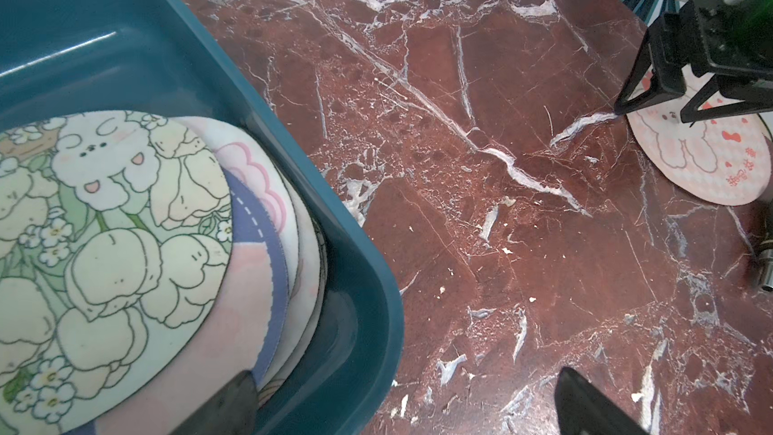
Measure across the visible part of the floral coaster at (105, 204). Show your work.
Actual span ~ 17.6 cm
Edge pixels: (103, 111), (103, 413)
Span in the image = 413 - 111 = 302 px
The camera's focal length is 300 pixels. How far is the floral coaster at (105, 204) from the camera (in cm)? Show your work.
Depth = focal length * actual span / span in the image = 300 * 17.6 / 302 = 17.5 cm
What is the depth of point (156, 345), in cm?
16.4
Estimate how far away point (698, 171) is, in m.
0.32
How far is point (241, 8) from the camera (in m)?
0.29
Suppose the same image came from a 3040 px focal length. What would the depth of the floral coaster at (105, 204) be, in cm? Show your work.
Depth = focal length * actual span / span in the image = 3040 * 17.6 / 302 = 177.2 cm
